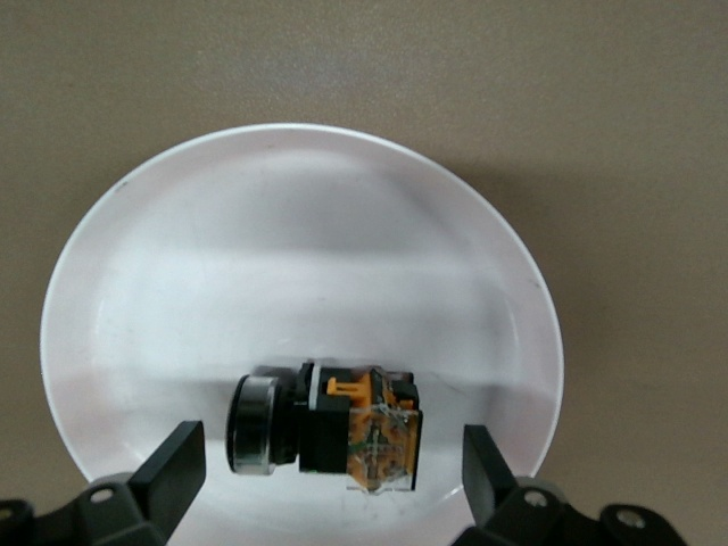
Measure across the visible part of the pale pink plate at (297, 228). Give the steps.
Physical size ≈ 17.7 cm
Edge pixels: (40, 334), (560, 334)
Apparent size = 560 − 40 = 520 px
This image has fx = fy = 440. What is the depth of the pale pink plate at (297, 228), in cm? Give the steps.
Distance = focal length × physical size ÷ apparent size = 440 × 17.7 ÷ 520 = 15.0 cm
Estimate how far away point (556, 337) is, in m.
0.146
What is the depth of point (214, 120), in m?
0.149
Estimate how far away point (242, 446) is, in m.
0.147
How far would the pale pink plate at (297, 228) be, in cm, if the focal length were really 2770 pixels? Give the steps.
Distance = focal length × physical size ÷ apparent size = 2770 × 17.7 ÷ 520 = 94.3 cm
